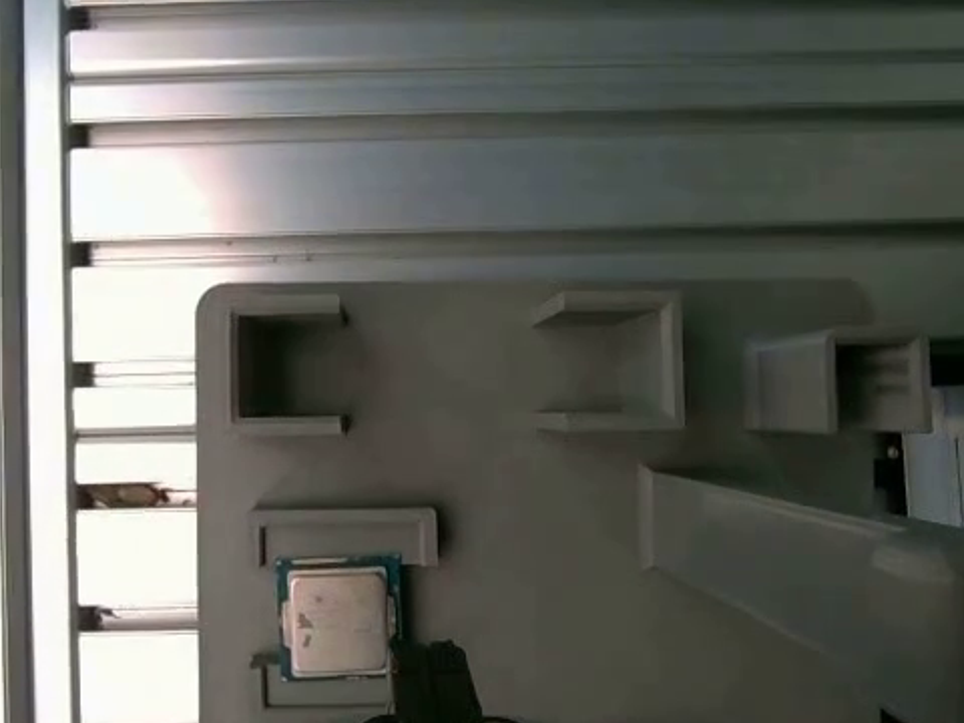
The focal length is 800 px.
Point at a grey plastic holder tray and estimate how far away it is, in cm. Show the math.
Pixel: (442, 380)
Edges: (538, 282), (538, 721)
Size in pixels = 721 - 282 = 439 px
True size: about 14.0 cm
Depth = focal length * true size / size in pixels = 800 * 14.0 / 439 = 25.5 cm
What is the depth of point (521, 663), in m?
0.251
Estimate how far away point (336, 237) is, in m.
0.262
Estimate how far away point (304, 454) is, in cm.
25.2
